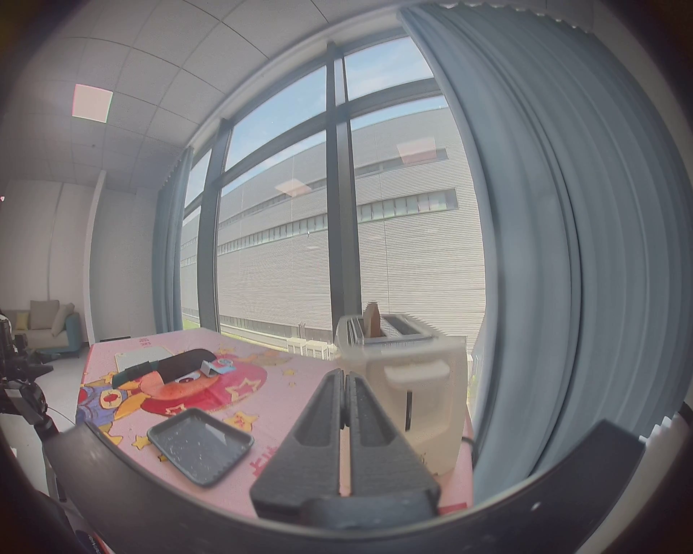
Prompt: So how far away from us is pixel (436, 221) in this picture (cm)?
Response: The depth is 72.3 centimeters.

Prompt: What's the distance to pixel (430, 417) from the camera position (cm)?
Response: Roughly 13.9 centimeters from the viewpoint.

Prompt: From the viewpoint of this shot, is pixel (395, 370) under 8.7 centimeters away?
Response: no

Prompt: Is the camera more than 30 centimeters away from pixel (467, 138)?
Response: yes

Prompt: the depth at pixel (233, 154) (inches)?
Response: Roughly 60.7 inches from the viewpoint.

